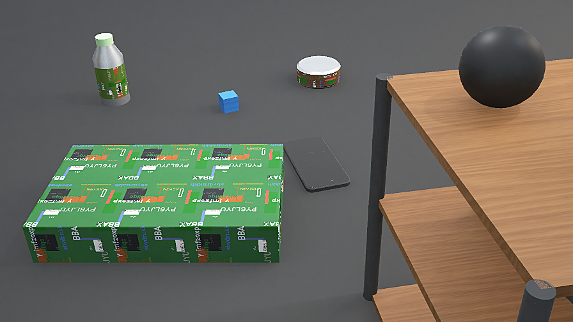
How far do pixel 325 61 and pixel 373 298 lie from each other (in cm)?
61.6

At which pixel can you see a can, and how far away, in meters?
[318, 72], 1.173 meters

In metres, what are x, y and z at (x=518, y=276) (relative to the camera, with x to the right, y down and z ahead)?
(0.201, 0.101, 0.541)

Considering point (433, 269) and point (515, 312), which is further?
point (433, 269)

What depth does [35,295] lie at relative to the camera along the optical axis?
73.8 centimetres

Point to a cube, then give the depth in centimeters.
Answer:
(228,101), 110.8 centimeters

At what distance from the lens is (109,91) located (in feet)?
3.716

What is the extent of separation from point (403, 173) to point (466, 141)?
0.469m

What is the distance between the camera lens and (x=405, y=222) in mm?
610

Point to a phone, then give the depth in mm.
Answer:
(315, 164), 951 mm

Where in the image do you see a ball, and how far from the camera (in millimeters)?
(502,66), 476 millimeters

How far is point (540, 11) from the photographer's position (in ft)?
5.026

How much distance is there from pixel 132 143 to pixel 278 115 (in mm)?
256

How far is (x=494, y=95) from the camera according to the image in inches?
19.26

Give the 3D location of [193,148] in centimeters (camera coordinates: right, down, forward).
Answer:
(-13.5, -1.8, 90.4)

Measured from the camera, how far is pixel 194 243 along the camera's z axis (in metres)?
0.764

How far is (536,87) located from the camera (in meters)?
0.492

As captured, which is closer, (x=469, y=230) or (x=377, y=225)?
(x=469, y=230)

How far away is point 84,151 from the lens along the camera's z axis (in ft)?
2.964

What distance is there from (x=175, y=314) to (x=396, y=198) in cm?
28.3

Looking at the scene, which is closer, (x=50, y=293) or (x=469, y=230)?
(x=469, y=230)
